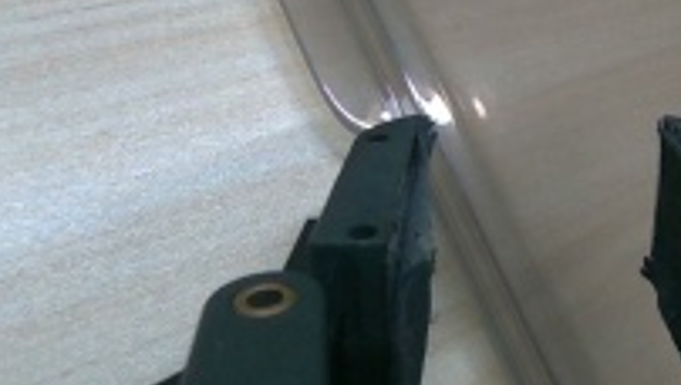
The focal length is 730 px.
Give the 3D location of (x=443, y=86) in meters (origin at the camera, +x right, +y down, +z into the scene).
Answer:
(0.016, -0.016, 0.111)

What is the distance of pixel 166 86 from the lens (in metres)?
0.11

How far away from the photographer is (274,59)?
0.10m

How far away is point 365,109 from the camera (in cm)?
10.6

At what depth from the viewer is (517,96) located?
11.6cm

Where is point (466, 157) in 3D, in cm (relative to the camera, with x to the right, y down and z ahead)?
(1.9, -0.5, 10.8)

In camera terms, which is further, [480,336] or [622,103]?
[622,103]

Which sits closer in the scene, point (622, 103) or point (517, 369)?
point (517, 369)

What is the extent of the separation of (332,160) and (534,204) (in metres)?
0.03

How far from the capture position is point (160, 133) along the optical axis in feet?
0.36

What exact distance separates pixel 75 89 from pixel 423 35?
0.164ft

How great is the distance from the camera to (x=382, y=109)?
107 mm

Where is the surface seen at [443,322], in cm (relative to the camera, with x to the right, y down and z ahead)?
(1.4, 1.7, 9.9)

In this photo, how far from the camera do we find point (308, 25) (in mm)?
108

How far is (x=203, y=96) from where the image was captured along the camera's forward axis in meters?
0.10

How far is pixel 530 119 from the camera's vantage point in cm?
11.5

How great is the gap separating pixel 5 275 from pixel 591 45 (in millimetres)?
96

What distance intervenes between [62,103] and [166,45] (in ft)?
0.05

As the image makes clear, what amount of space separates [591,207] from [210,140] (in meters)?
0.06
